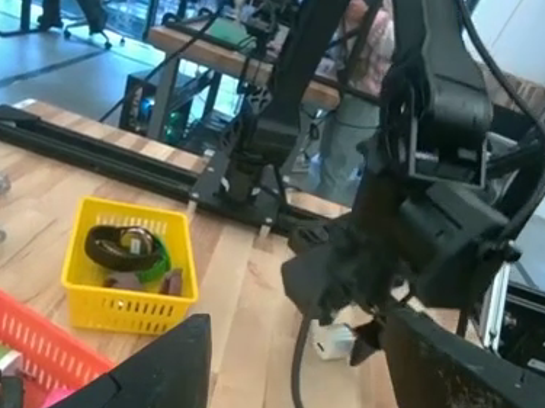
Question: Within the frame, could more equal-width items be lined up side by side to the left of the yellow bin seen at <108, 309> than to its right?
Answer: No.

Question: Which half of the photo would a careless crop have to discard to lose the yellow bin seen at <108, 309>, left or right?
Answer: Left.

